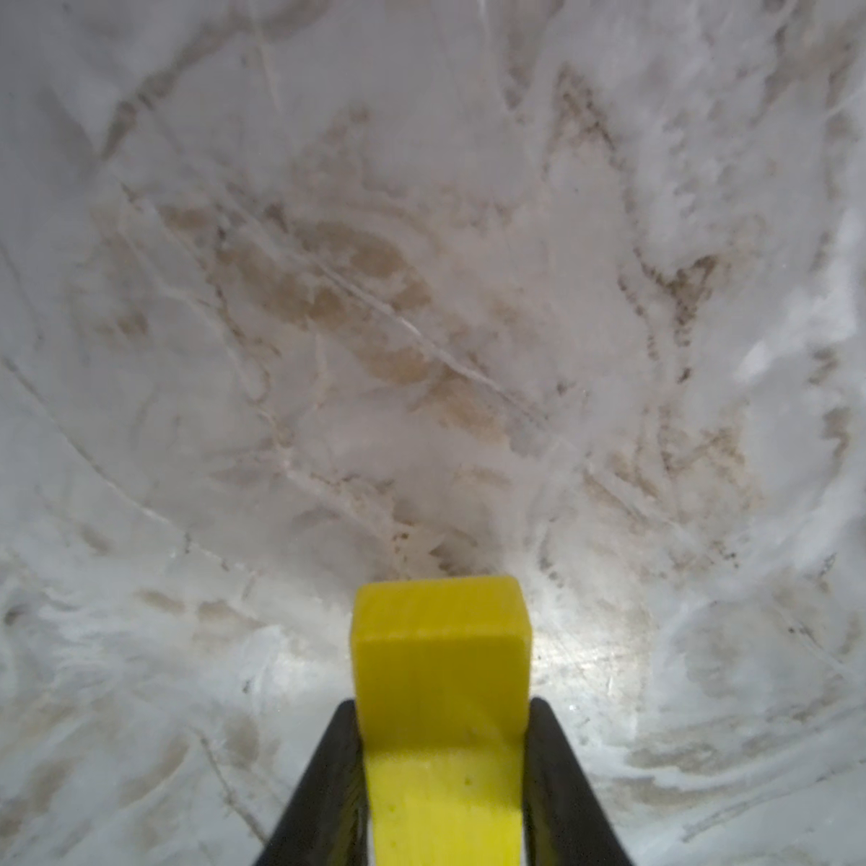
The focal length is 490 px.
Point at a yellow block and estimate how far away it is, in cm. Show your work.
Pixel: (442, 636)
Endpoints: (358, 720), (527, 720)
Apparent size = 527 - 358 = 169 px
Physical size ≈ 2.8 cm
Distance = focal length * physical size / apparent size = 490 * 2.8 / 169 = 8.1 cm
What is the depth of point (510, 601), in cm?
8.2
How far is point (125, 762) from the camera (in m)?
0.120
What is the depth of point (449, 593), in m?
0.084
